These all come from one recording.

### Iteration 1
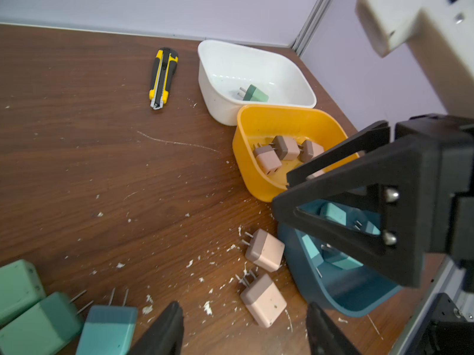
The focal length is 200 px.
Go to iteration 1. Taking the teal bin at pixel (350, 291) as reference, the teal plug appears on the left side in the photo.

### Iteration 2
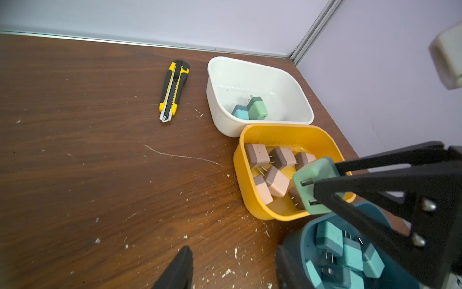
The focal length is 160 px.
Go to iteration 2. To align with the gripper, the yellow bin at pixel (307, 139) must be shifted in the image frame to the left.
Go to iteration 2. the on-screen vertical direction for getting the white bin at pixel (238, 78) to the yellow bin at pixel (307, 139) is down
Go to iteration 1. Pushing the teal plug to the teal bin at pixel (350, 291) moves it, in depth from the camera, farther
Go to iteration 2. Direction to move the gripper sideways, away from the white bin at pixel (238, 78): left.
